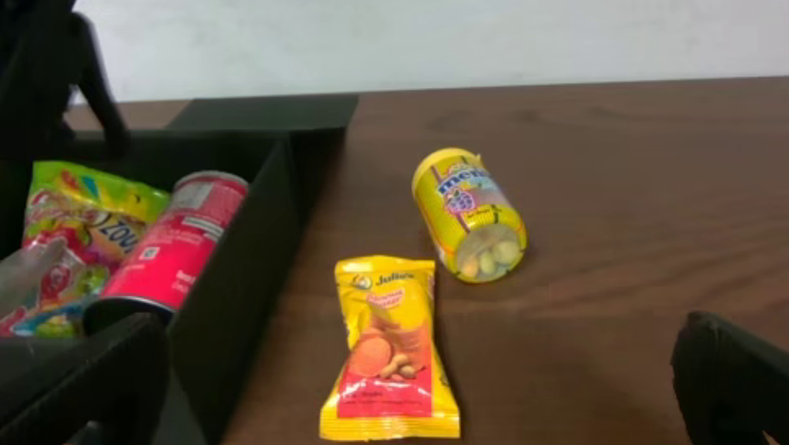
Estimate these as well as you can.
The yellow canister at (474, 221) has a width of 5.3 centimeters.
